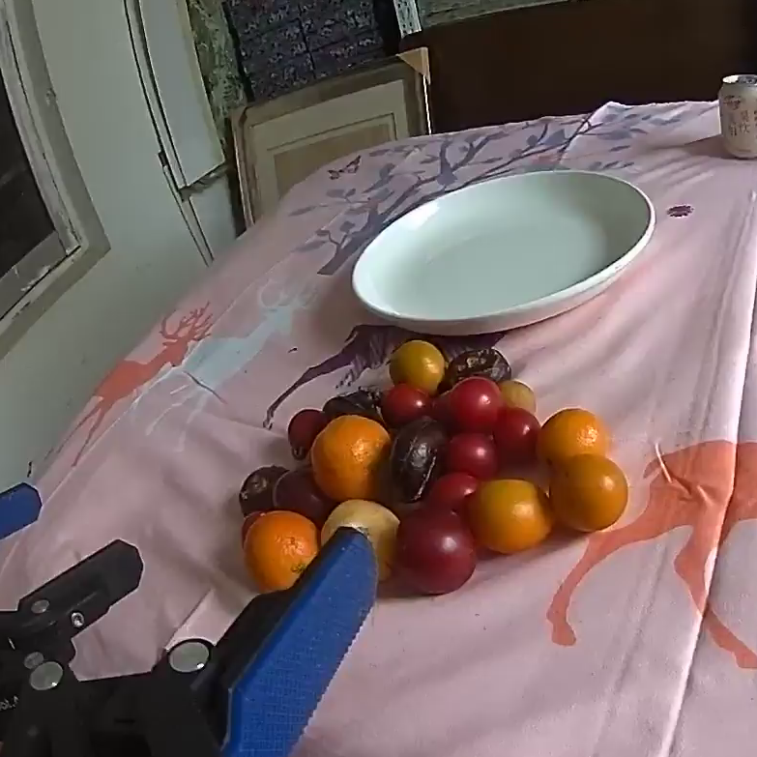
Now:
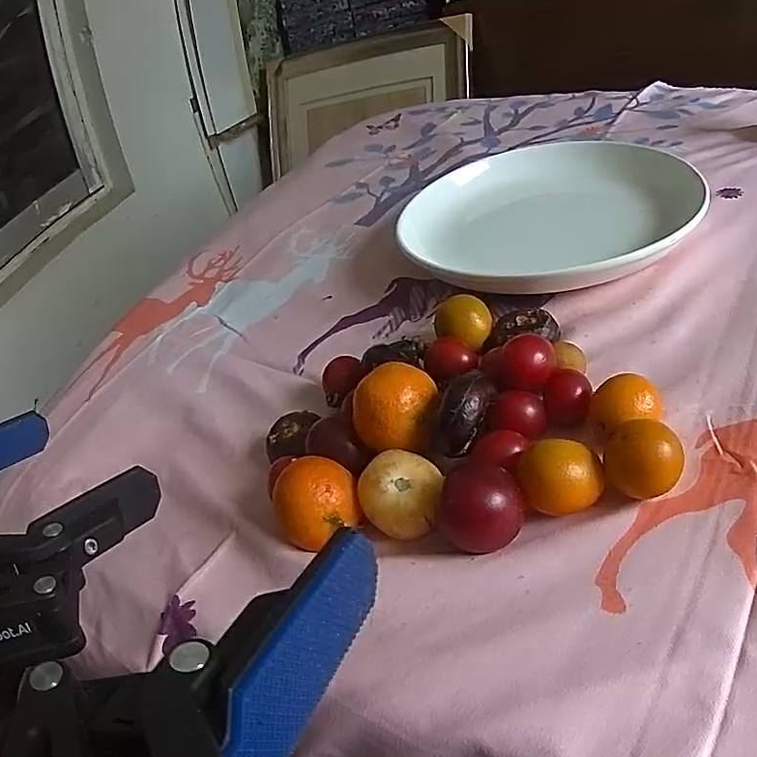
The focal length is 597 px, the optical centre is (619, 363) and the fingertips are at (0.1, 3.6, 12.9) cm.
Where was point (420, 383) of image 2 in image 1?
[371, 433]
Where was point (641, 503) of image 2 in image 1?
[591, 535]
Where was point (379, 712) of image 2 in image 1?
[352, 749]
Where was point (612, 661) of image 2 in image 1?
[565, 692]
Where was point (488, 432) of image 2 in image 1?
[441, 476]
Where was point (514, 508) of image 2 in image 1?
[466, 549]
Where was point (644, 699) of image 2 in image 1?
[595, 728]
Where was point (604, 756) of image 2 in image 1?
out of view
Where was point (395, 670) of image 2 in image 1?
[367, 708]
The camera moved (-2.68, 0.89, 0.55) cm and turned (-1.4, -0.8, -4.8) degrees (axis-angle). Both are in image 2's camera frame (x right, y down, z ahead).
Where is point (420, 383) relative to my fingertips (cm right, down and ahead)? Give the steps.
Match in image 1: (371, 433)
Lens distortion: too large to triangulate
Estimated depth ≈ 28.5 cm
Right of the camera ≈ -9.9 cm
Down from the camera ≈ 1.0 cm
Offset = (right, down, depth) − fingertips = (-9.9, 1.0, 28.5) − (0.1, 3.6, 12.9) = (-10.0, -2.6, 15.6) cm
Between the fingers? no
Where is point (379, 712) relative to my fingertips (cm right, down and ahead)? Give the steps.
Match in image 1: (352, 749)
Lens distortion: too large to triangulate
Estimated depth ≈ 18.6 cm
Right of the camera ≈ -9.2 cm
Down from the camera ≈ 13.3 cm
Offset = (right, down, depth) − fingertips = (-9.2, 13.3, 18.6) − (0.1, 3.6, 12.9) = (-9.3, 9.7, 5.7) cm
Between the fingers? no
